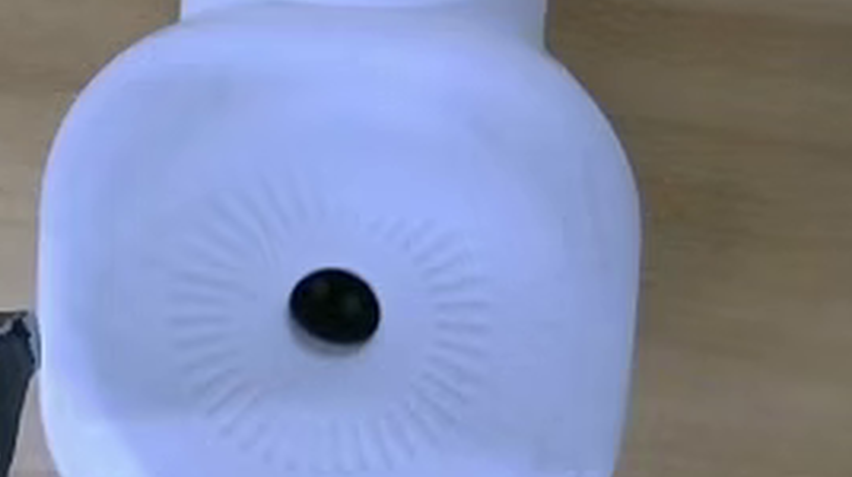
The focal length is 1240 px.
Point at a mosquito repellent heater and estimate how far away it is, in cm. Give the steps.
Pixel: (341, 217)
Edge pixels: (58, 133), (615, 133)
Span in the image = 615 - 58 = 557 px
Real span ≈ 4.6 cm
Distance = focal length × real span / span in the image = 1240 × 4.6 / 557 = 10.2 cm
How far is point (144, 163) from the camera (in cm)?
10.0
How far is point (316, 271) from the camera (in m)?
0.102
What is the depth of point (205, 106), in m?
0.100
